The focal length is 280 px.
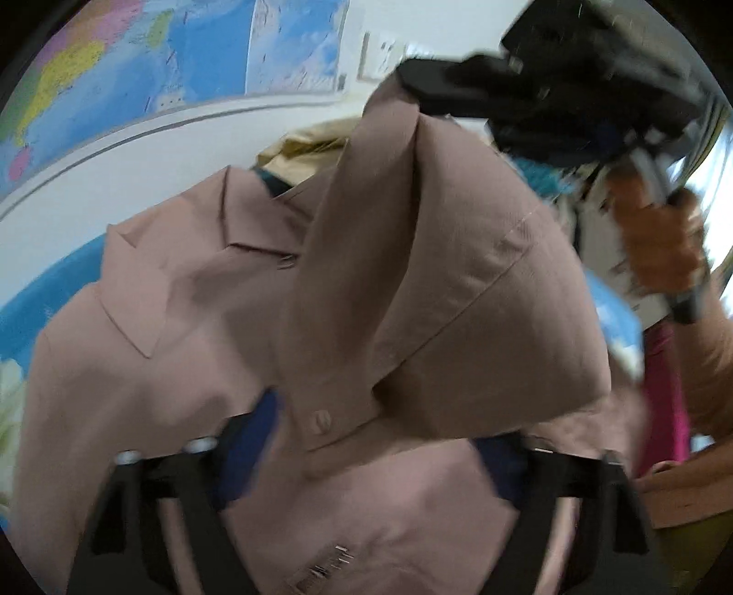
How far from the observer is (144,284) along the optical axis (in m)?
0.200

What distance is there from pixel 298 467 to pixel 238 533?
6.0 centimetres

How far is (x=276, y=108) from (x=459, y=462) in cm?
41.2

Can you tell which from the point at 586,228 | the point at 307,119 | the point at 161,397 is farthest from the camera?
the point at 586,228

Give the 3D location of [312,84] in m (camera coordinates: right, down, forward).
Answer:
(-0.074, -0.300, 0.274)

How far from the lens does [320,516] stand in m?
0.130

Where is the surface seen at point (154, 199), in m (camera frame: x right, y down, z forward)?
(-0.246, -0.130, 0.233)

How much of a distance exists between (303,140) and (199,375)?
26.5 centimetres

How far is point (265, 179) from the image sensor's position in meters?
0.307

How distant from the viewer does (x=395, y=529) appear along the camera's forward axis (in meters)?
0.127

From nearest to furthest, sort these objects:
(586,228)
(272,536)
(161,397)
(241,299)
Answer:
(272,536), (161,397), (241,299), (586,228)

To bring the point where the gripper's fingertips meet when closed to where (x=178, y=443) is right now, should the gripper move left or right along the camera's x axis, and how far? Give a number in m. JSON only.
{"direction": "left", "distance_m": 0.127}

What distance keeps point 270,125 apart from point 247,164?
60 mm

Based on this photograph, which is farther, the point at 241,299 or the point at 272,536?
the point at 241,299

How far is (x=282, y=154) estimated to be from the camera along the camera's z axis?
286mm

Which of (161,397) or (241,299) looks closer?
(161,397)

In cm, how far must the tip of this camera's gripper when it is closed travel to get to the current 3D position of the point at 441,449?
8.5

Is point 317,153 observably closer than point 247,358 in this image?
No

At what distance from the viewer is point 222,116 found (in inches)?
9.13

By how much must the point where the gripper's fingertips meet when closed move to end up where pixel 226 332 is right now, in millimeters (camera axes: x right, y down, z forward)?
(-115, -19, 78)

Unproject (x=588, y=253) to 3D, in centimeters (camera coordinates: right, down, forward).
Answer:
(76.1, -20.7, 73.7)

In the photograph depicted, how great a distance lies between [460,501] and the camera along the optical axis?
0.138m

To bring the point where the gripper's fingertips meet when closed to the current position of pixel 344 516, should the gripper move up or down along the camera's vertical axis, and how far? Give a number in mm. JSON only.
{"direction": "down", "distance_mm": 83}

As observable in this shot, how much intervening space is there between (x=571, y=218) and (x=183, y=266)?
1176mm

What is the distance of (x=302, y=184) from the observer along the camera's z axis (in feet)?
0.937

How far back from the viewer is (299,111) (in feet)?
0.966

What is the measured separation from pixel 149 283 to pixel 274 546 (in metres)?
0.240
